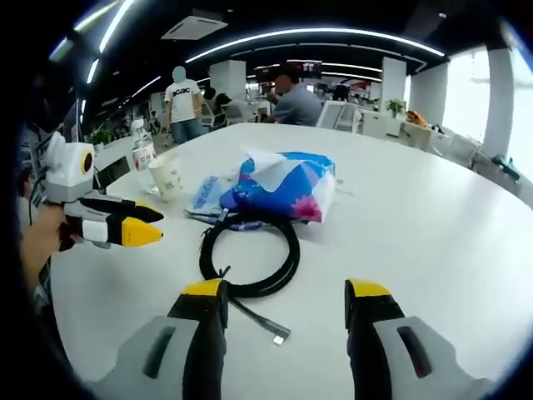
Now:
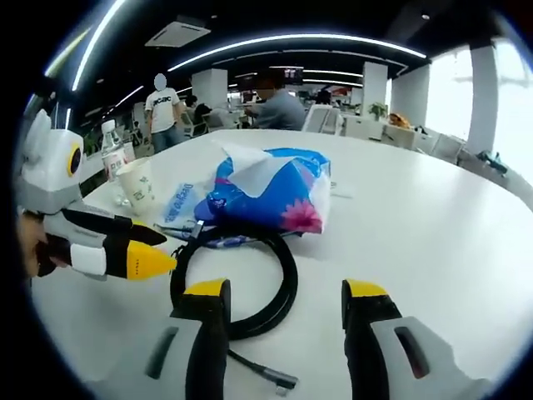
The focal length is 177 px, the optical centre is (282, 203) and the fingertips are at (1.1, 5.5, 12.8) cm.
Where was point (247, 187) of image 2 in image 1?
[265, 183]
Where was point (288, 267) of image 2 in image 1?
[293, 246]
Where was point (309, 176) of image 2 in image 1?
[314, 176]
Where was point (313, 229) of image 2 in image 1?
[315, 219]
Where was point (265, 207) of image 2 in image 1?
[278, 199]
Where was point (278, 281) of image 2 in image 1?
[284, 256]
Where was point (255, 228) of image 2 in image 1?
[270, 216]
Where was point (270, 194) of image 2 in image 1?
[283, 190]
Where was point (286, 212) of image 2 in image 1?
[294, 204]
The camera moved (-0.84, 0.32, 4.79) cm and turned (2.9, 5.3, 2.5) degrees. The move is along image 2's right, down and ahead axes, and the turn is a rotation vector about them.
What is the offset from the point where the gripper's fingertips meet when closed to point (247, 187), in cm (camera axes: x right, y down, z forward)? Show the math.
Match in image 1: (265, 183)
Lens distortion: small
With the camera's turn undone = (265, 183) rotated by (-2.9, -5.3, -2.5) degrees = (248, 193)
Disparity in y = 193 − 187 = 6 px, too small to triangulate
Depth ≈ 17.5 cm
Right of the camera = (x − centre x) × depth / focal length = (247 − 282) × 17.5 / 177 = -3.5 cm
Down from the camera = (y − centre y) × depth / focal length = (187 − 203) × 17.5 / 177 = -1.6 cm
From the fingertips = (right, down, depth) − fingertips = (-3.5, -1.6, 17.5) − (1.1, 5.5, 12.8) = (-4.6, -7.1, 4.7) cm
If I closed now, would that point be between the fingertips? no
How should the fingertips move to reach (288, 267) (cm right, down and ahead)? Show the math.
Match in image 1: (293, 246)
Lens distortion: small
With the camera's turn undone = (293, 246) rotated by (-2.9, -5.3, -2.5) degrees = (279, 255)
Disparity in y = 255 − 267 = -12 px
Pixels from centre = 255 − 203 = 52 px
Depth = (focal length × move down − pixels from centre × move ahead) / disparity = (177 × 0.32 − 52 × 4.79) / (-12) = (56.64 − 249.08) / (-12) = -192.44 / (-12) = 16.0 cm
Right of the camera ≈ 0.6 cm
Down from the camera ≈ 6.1 cm
From the fingertips = (right, down, depth) − fingertips = (0.6, 6.1, 16.0) − (1.1, 5.5, 12.8) = (-0.5, 0.6, 3.2) cm
If I closed now, would that point be between the fingertips? no
